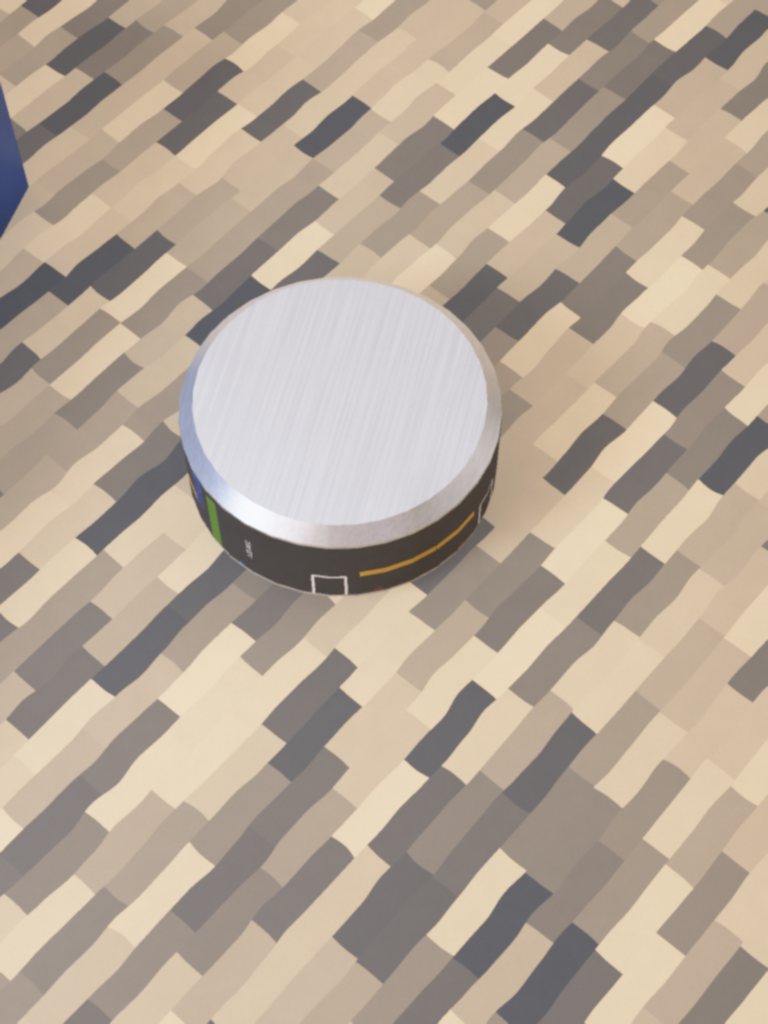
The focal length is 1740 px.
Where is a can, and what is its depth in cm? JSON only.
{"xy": [341, 435], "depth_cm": 44.7}
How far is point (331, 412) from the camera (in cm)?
45.0
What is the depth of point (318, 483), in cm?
44.0
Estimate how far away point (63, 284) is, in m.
0.52
